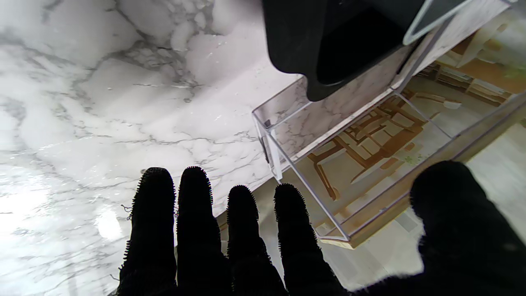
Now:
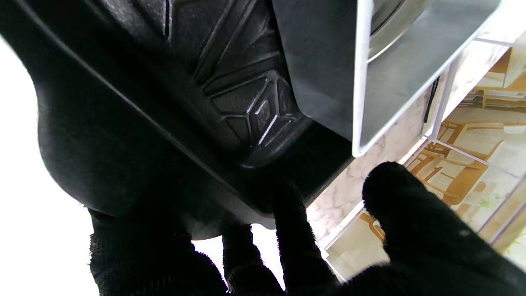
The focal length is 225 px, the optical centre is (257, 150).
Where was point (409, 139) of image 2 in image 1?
[379, 86]
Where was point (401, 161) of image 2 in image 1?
[361, 109]
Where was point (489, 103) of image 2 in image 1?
[440, 78]
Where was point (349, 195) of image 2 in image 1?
[315, 127]
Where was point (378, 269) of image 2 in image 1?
on the gripper
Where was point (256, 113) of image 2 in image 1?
out of view
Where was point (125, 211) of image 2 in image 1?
moved
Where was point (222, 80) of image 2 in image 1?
out of view
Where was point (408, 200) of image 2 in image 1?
on the gripper
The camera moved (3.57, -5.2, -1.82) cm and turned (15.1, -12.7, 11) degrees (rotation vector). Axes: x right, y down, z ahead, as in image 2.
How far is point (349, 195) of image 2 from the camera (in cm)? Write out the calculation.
In image 1: (315, 127)
Lens distortion: small
With the camera's turn undone = (315, 127) rotated by (-15.1, 12.7, -11) degrees = (372, 170)
Parallax in y = 170 - 195 = -25 px
Pixels from centre = 170 - 150 = 20 px
Depth = (focal length * move down - pixels from centre * move ahead) / parallax = (225 * (-5.2) - 20 * (-1.82)) / (-25) = (-1170 - (-36.4)) / (-25) = -1133.6 / (-25) = 45.3 cm
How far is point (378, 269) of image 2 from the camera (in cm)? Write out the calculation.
In image 1: it moves with the camera, so can't triangulate
Depth by eye ≈ 5.2 cm
